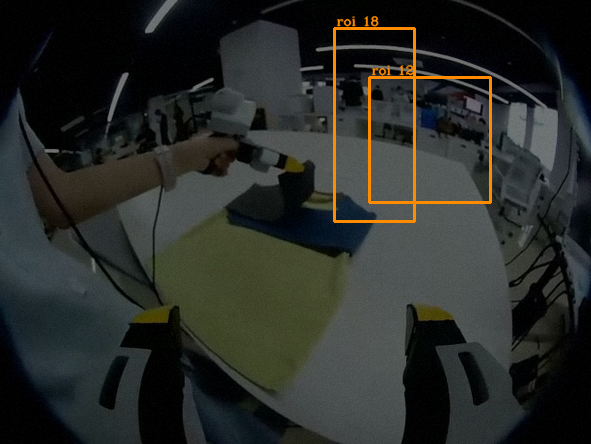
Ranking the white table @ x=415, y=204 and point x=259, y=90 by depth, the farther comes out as point x=259, y=90.
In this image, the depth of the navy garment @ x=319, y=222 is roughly 40.5 cm.
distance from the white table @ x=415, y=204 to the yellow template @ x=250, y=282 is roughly 44.6 cm
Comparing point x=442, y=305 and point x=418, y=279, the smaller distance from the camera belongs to point x=442, y=305.
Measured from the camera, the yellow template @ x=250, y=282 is 29.6 cm away.
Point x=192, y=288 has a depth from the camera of 28.7 cm.
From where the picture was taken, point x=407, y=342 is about 7.7 cm away.
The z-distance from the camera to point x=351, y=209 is 43.5 cm.
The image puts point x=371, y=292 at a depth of 26.0 cm.
